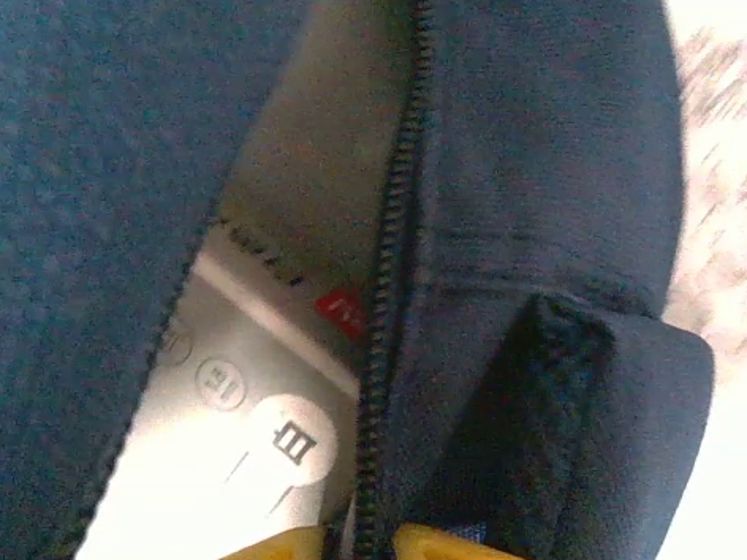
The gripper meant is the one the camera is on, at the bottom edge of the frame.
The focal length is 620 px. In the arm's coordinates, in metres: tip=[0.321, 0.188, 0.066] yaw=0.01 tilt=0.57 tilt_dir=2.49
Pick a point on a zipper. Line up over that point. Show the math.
Zipper: at (398, 222)
Spot straight below the gripper: (359, 552)
Offset right in the image ≈ 0.003 m
Offset up in the image ≈ 0.049 m
Image right, in the arm's axes = (cos(yaw), sin(yaw)) = (cos(0.01), sin(0.01)) = (1.000, 0.010)
Image up, in the arm's axes = (-sin(yaw), cos(yaw)) = (-0.010, 1.000)
Move = offset right × image right + offset up × image up = 0.003 × (1.000, 0.010) + 0.049 × (-0.010, 1.000) = (0.003, 0.049) m
Goal = tip + move = (0.321, 0.188) + (0.003, 0.049) = (0.324, 0.237) m
Distance to move = √(0.003² + 0.049²) = 0.049 m
Lined up before the move (within 0.02 m)? 0.049 ≥ 0.02, so no
